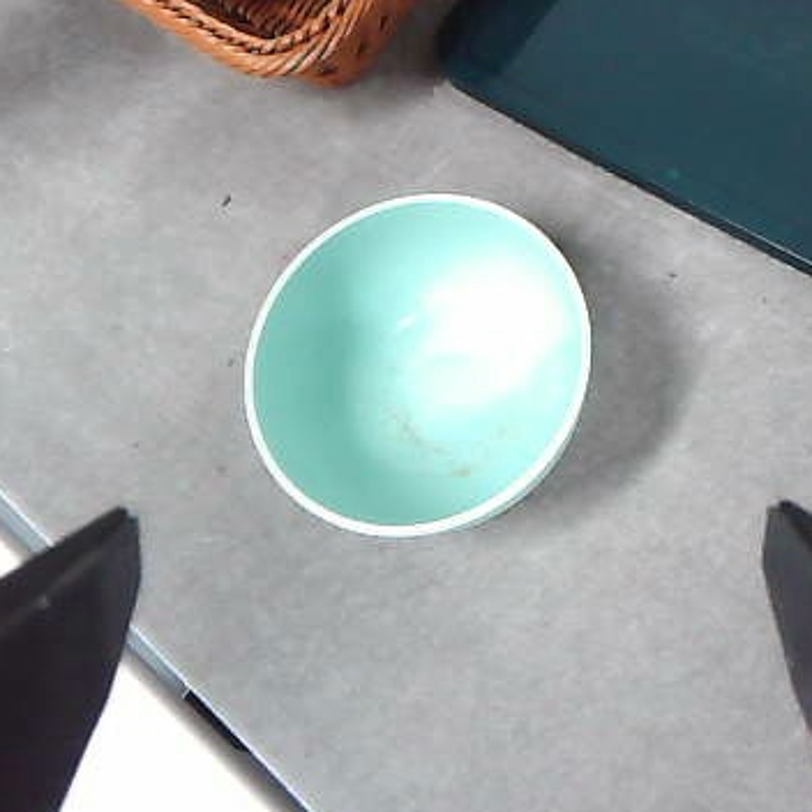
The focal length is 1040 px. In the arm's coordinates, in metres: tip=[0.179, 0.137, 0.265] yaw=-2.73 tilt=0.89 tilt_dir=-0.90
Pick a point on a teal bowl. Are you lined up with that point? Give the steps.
Teal bowl: pixel (420, 344)
Going straight down, the gripper lands at: (676, 729)
Error right in the picture ~ -0.085 m
Error up in the picture ~ 0.138 m
Picture right, in the arm's axes = (cos(yaw), sin(yaw)) = (cos(-2.73), sin(-2.73)) = (-0.916, -0.400)
Picture up, in the arm's axes = (-sin(yaw), cos(yaw)) = (0.400, -0.916)
Move = error right * picture right + error up * picture up = -0.085 * (-0.916, -0.400) + 0.138 * (0.400, -0.916) = (0.133, -0.092) m
Target = tip + move = (0.179, 0.137) + (0.133, -0.092) = (0.312, 0.045) m
Length of the move = sqrt(0.133**2 + (-0.092)**2) = 0.162 m
Lined up (within 0.02 m)? 0.162 >= 0.02, so no
